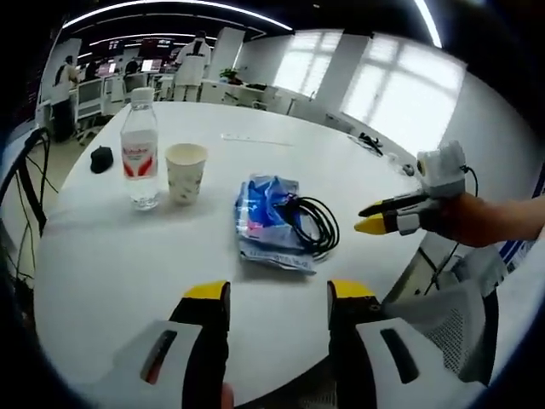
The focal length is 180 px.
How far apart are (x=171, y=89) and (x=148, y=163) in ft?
9.731

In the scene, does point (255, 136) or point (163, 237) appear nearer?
point (163, 237)

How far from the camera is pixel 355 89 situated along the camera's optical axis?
245.1 centimetres

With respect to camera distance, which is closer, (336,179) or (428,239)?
(336,179)

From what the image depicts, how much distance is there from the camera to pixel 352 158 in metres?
0.861

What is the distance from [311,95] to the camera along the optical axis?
326.7 centimetres

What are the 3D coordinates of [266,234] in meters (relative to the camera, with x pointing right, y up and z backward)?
(-0.016, -0.042, -0.238)

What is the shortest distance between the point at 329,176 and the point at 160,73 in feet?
11.398

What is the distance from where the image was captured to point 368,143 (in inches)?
63.80

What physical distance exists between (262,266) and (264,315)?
0.070 m

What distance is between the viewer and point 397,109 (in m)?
1.956

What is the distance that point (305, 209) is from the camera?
1.094ft

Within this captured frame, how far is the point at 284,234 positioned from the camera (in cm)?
24.3

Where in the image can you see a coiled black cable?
[313,223]

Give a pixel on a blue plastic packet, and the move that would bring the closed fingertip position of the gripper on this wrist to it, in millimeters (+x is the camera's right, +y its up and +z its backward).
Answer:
(271, 223), offset (-8, 22, -126)

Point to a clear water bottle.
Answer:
(140,150)

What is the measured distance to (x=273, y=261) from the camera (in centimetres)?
21.3

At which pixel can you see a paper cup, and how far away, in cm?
[186, 171], 22.1 cm

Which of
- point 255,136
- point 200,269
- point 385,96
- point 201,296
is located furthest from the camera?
point 385,96

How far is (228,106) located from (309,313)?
1.071 meters

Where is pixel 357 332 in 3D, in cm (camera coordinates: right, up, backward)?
(3.2, -5.3, -5.4)
